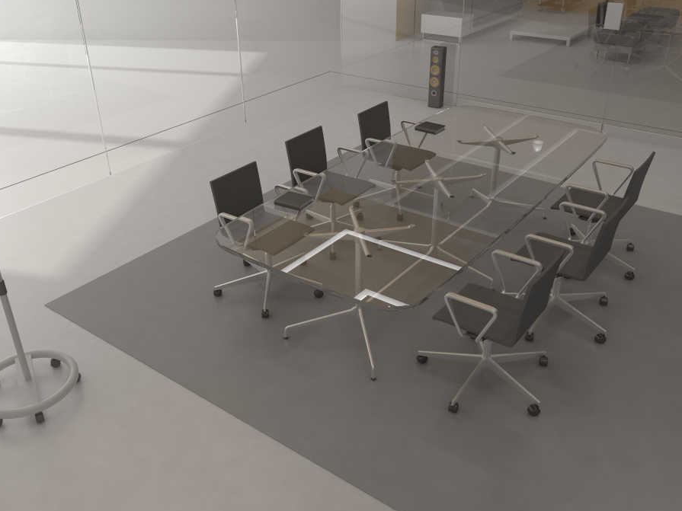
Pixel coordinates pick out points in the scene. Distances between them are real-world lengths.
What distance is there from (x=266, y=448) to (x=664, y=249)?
11.1 feet

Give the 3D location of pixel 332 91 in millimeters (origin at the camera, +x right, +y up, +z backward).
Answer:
(-110, 2154, -8801)

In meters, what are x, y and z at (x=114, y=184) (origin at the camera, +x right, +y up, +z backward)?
(-2.11, 0.66, -6.23)

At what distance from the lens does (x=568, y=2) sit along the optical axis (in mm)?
6861

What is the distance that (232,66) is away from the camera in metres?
7.31

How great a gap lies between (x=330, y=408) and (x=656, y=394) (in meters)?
1.75

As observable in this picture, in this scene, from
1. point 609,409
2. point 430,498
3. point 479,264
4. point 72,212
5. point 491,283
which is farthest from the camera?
point 72,212

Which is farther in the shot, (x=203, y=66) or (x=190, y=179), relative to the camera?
(x=203, y=66)

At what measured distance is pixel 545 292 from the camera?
11.3ft

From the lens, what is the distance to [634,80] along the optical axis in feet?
22.3

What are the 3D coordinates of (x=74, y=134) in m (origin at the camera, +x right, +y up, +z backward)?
(-2.39, 1.09, -5.98)

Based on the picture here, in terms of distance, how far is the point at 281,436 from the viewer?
3420 millimetres

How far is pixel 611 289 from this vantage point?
4.58 meters

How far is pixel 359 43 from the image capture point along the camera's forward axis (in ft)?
28.1

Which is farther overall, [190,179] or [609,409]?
[190,179]

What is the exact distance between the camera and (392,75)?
333 inches

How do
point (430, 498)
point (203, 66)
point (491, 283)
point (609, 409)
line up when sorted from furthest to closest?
point (203, 66), point (491, 283), point (609, 409), point (430, 498)

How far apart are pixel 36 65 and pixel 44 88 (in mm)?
205

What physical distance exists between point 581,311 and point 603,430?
1066 millimetres

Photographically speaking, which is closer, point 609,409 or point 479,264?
point 609,409

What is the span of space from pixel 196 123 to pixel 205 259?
2.62 meters

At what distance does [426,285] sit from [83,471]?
188cm

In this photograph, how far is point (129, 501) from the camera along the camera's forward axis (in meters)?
3.08
